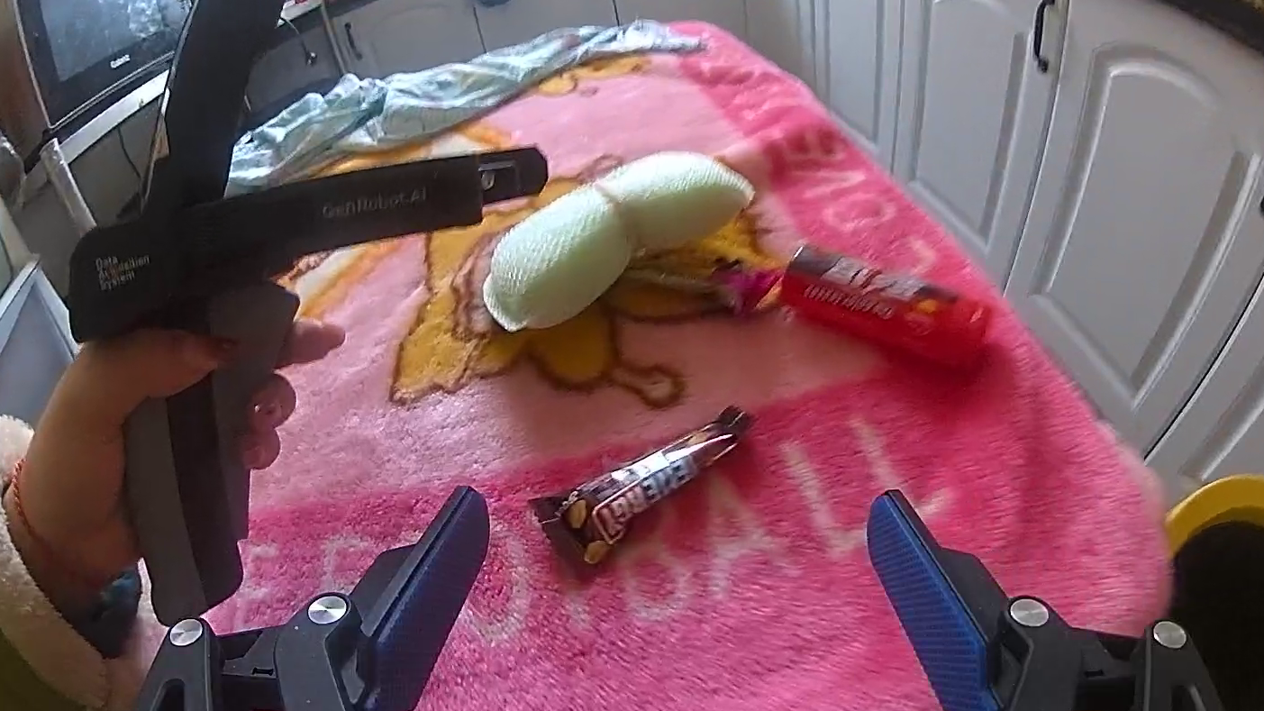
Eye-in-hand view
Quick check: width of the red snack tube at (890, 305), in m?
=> 0.030
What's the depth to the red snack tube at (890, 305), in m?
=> 0.209
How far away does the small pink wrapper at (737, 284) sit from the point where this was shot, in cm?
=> 24.0
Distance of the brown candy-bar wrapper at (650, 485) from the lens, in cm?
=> 18.2
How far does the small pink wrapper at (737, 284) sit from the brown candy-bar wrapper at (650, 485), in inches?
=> 4.0
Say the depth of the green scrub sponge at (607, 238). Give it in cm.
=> 23.5
